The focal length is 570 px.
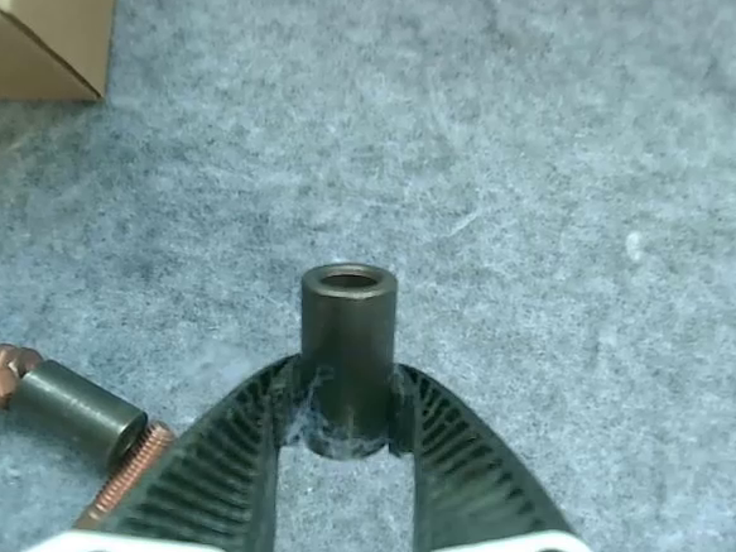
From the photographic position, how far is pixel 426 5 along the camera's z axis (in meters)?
0.190

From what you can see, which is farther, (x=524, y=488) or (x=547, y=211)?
(x=547, y=211)

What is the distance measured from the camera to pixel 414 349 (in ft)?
0.573

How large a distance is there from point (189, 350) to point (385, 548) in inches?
3.27

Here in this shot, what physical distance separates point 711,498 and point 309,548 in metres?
0.118

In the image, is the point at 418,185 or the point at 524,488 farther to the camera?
the point at 418,185

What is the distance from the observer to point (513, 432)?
17.0 centimetres

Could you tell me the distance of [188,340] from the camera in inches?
7.02

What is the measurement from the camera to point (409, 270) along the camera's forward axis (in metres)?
0.178

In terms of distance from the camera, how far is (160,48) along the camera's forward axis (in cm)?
19.2

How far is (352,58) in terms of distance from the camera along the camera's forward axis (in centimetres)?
18.9

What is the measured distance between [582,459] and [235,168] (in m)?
0.140

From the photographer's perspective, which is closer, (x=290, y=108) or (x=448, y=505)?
(x=448, y=505)

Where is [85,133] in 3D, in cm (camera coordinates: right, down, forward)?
(-9.3, -4.7, 18.9)

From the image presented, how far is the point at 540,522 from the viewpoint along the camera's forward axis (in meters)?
0.081

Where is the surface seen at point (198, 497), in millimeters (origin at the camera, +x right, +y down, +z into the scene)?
(-25, 32, 85)

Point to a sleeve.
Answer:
(347,317)
